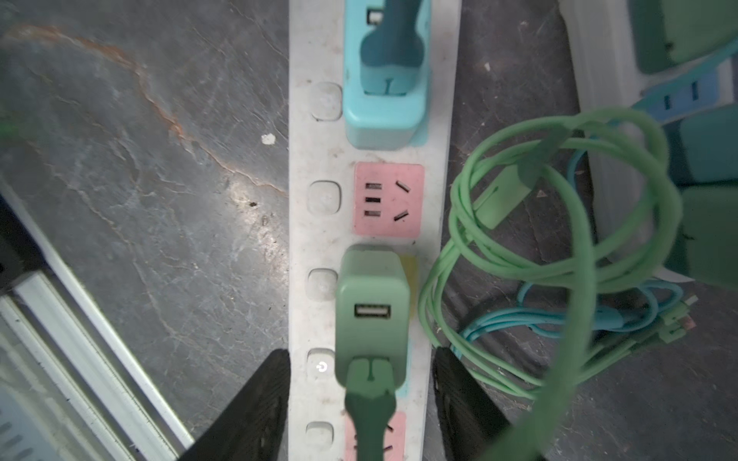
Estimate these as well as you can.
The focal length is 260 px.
Operator: Left or right: where is the white power strip seen at x=324, y=159 relative to the jaws?
Robot: Left.
Operator: Would the jaws have to travel up or down in the wrist-cam image to be aimed directly at the white power strip seen at x=324, y=159?
Robot: Up.
Operator: Depth reading at the white power strip seen at x=324, y=159, in centimetres?
Robot: 12.5 cm.
Operator: Along the gripper's pointing direction, how far is the fingertip plane from the free pink socket seen at x=388, y=184, in centimetres?
Robot: 5.9 cm.
Operator: To line the hand up with the free pink socket seen at x=388, y=184, how far left or right, and how far up or down, in centimetres?
Robot: Right: 1.4 cm / up: 4.5 cm.
